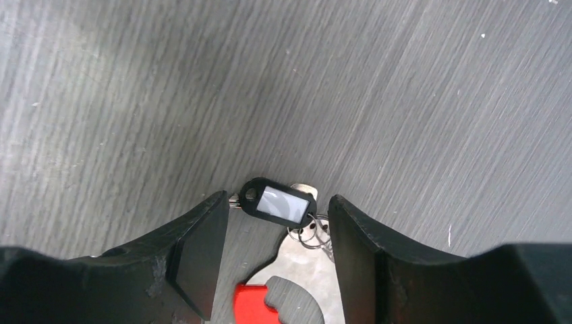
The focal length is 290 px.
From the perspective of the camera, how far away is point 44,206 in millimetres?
120

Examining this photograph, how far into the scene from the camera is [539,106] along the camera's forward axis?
0.783 ft

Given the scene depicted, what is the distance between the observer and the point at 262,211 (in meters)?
0.15

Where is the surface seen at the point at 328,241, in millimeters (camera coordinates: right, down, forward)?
(31, 50, 193)

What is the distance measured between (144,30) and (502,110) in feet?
0.81

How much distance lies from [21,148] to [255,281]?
0.13 meters

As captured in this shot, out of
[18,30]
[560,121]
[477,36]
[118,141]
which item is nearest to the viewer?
[18,30]

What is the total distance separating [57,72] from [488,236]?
0.35 m

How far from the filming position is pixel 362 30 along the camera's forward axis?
0.492 feet

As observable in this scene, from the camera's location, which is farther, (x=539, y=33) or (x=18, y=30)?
(x=539, y=33)

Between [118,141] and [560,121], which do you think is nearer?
[118,141]

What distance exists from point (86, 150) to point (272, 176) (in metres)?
0.09

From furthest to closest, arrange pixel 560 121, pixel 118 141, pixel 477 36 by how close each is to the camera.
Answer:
pixel 560 121, pixel 477 36, pixel 118 141

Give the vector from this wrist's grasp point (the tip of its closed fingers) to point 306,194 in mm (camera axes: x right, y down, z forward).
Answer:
(16, -2, 13)

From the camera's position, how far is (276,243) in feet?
0.58

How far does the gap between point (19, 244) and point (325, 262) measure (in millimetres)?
163

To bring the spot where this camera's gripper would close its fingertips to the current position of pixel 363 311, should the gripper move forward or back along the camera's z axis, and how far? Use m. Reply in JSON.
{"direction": "back", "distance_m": 0.063}

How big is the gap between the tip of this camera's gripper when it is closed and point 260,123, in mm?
40

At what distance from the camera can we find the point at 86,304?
1.89 inches

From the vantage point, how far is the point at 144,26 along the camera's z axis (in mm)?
112

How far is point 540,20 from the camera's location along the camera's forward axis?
7.95 inches

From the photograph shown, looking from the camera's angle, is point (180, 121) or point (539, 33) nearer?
point (180, 121)

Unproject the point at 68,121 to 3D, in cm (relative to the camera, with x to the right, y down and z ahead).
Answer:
(-8.4, -1.7, 11.3)

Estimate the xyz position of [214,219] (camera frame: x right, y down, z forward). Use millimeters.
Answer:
(-29, 23, 124)

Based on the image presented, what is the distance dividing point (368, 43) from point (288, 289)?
158 millimetres

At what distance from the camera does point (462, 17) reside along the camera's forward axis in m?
0.17

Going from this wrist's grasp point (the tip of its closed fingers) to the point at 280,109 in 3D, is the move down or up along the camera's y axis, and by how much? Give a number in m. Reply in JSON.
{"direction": "up", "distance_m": 0.046}
